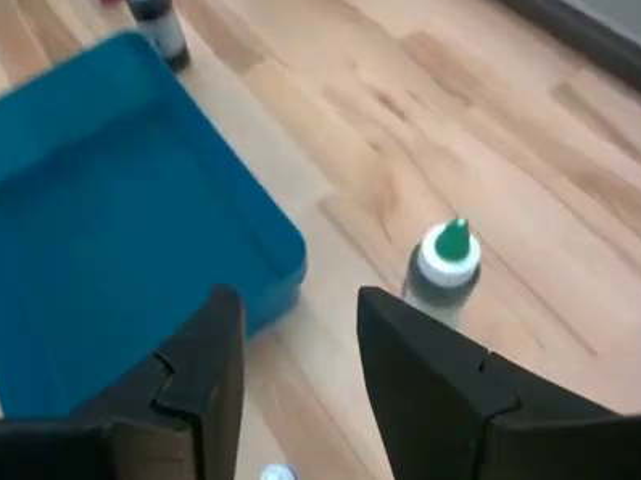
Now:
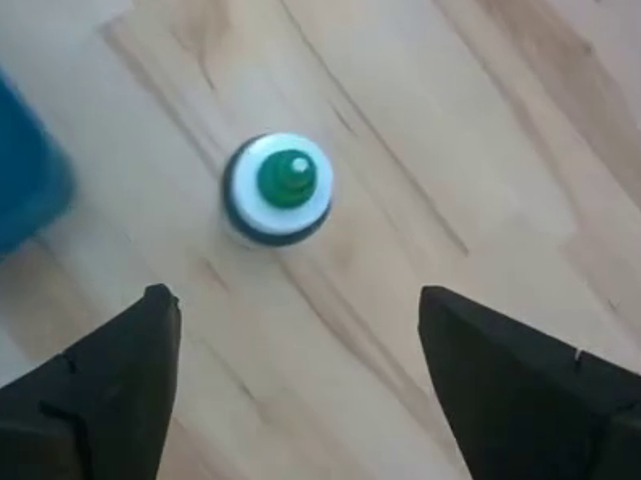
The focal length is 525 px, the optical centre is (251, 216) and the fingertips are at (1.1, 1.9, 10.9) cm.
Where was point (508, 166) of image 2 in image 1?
[621, 292]
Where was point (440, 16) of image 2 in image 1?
[547, 193]
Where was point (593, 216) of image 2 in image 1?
out of view
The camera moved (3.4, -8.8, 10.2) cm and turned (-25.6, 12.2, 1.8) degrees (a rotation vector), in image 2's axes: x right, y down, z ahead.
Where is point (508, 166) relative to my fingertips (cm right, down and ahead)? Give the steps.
In image 1: (621, 292)
Lens distortion: small
Without the rotation = (621, 292) rotated by (25.6, -12.2, -1.8) degrees = (482, 47)
Disparity in y = 47 - 166 = -119 px
Pixels from centre = 47 - 216 = -169 px
Depth = (focal length · move down - pixels from centre · move ahead) / disparity = (525 · (-8.8) - (-169) · 10.2) / (-119) = (-4620 - (-1723.8)) / (-119) = -2896.2 / (-119) = 24.3 cm
Right of the camera = (x - centre x) · depth / focal length = (508 - 251) · 24.3 / 525 = 11.9 cm
Down from the camera = (y - centre y) · depth / focal length = (166 - 216) · 24.3 / 525 = -2.3 cm
From the fingertips = (right, down, depth) - fingertips = (11.9, -2.3, 24.3) - (1.1, 1.9, 10.9) = (10.8, -4.2, 13.4) cm
Between the fingers? no
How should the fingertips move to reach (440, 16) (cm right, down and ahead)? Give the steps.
In image 1: (547, 193)
Lens distortion: small
Without the rotation = (547, 193) rotated by (25.6, -12.2, -1.8) degrees = (435, -58)
Disparity in y = -58 - 16 = -74 px
Pixels from centre = -58 - 216 = -274 px
Depth = (focal length · move down - pixels from centre · move ahead) / disparity = (525 · (-8.8) - (-274) · 10.2) / (-74) = (-4620 - (-2794.8)) / (-74) = -1825.2 / (-74) = 24.7 cm
Right of the camera = (x - centre x) · depth / focal length = (440 - 251) · 24.7 / 525 = 8.9 cm
Down from the camera = (y - centre y) · depth / focal length = (16 - 216) · 24.7 / 525 = -9.4 cm
From the fingertips = (right, down, depth) - fingertips = (8.9, -9.4, 24.7) - (1.1, 1.9, 10.9) = (7.8, -11.3, 13.8) cm
Between the fingers? no
